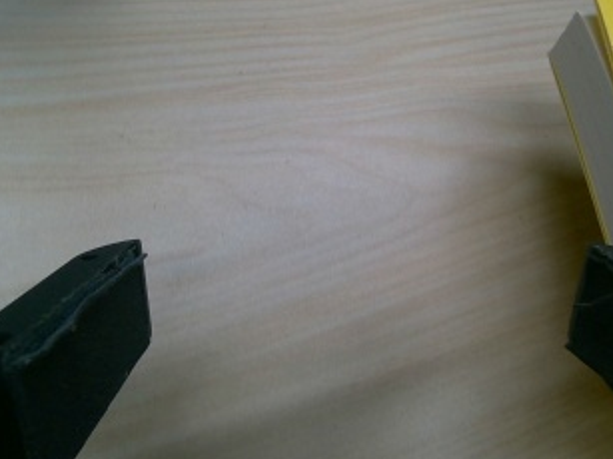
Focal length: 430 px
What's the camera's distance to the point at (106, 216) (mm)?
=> 124
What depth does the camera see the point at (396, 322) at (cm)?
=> 12.5
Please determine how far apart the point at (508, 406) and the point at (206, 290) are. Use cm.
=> 9.1
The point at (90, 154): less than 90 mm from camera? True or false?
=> false
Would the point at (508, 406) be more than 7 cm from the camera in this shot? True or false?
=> true
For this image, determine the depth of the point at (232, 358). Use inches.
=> 4.5
